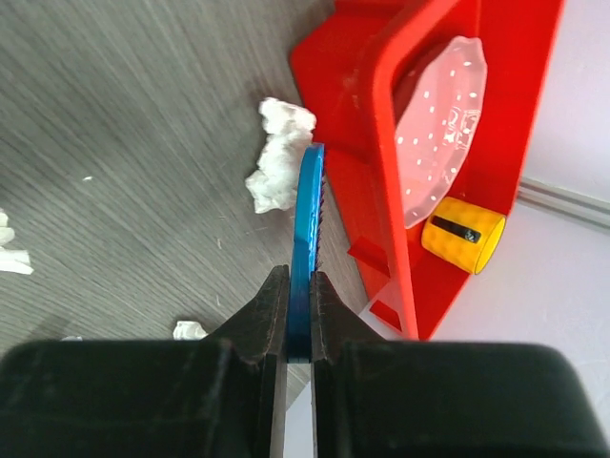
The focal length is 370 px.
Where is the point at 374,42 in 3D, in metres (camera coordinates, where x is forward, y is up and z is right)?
(0.173, 0.087, 0.032)

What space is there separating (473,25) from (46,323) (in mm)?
447

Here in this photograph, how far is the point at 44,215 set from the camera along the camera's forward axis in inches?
6.44

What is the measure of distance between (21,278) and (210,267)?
0.107 m

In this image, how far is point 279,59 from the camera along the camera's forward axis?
8.87 inches

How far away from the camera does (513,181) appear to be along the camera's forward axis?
0.519 m

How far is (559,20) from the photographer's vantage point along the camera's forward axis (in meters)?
0.343

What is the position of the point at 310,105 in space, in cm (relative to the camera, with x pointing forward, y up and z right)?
(24.1, 7.9, 0.2)

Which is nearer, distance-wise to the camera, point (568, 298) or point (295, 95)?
point (295, 95)

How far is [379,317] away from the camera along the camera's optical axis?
1.551 feet

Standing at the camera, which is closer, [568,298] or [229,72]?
[229,72]

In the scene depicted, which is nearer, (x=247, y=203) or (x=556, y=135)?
(x=247, y=203)

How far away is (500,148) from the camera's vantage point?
1.599 feet

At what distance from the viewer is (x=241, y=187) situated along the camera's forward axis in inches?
9.64

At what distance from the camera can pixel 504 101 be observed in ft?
1.425

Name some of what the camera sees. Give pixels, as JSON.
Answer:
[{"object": "thin blue brush", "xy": [310, 204]}]

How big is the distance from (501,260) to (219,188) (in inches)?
18.71

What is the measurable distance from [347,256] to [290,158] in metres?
0.178
